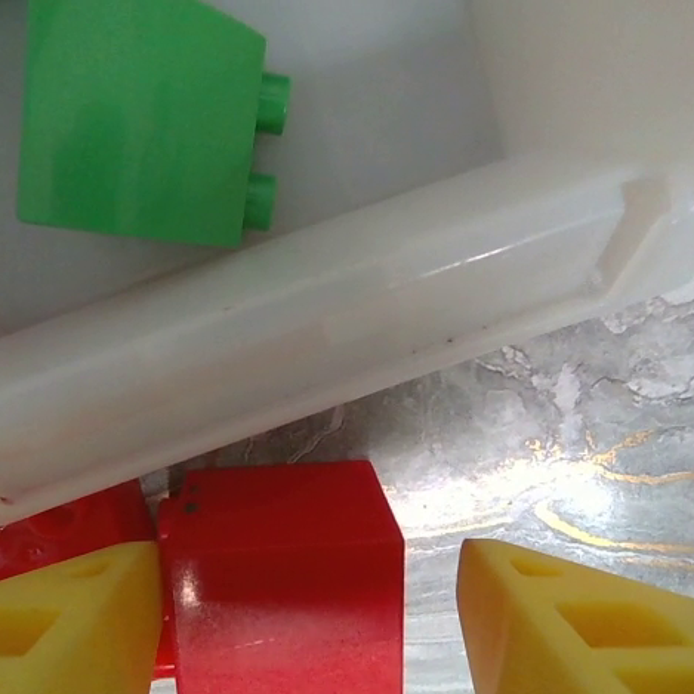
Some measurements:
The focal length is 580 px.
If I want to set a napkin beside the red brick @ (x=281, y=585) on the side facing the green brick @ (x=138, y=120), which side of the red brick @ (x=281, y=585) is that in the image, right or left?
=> Left
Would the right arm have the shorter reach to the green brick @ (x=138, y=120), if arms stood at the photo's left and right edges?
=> No
